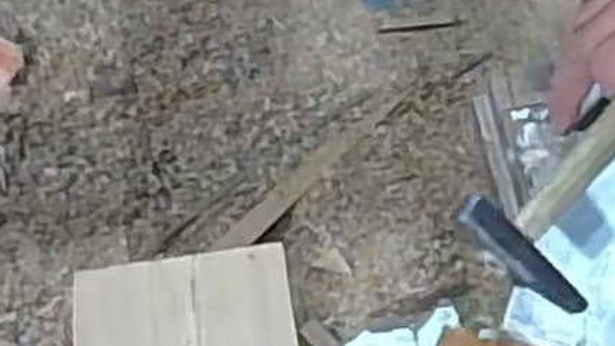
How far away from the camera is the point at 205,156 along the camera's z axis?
4.040ft

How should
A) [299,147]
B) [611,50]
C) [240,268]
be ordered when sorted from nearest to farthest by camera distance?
[611,50], [240,268], [299,147]

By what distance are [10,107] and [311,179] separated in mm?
386

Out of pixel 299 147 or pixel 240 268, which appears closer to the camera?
pixel 240 268

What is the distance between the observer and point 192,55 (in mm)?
1303

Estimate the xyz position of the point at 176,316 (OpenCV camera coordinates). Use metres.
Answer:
(-0.071, 0.078, 0.555)

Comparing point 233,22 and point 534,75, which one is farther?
point 233,22

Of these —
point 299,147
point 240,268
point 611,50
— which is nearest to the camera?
point 611,50

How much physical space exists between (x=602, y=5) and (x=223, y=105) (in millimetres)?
809

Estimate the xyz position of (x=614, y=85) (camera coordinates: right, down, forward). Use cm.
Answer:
(14.2, -4.1, 46.6)

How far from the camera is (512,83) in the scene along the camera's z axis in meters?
0.620

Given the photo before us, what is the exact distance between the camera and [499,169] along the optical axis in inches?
24.46

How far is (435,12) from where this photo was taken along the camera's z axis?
1.332 meters

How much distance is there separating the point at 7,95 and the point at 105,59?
0.126 metres

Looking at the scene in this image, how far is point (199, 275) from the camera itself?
56.6 centimetres

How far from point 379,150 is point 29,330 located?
1.474 feet

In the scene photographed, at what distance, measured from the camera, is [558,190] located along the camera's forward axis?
1.481 feet

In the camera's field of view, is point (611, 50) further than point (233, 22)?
No

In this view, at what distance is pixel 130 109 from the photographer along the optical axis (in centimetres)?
126.1

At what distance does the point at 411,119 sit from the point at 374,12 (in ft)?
0.597

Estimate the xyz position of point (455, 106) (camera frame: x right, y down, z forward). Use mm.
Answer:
(183, -82, 1246)

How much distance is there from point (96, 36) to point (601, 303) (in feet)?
3.132

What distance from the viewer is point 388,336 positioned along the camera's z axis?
0.563 meters
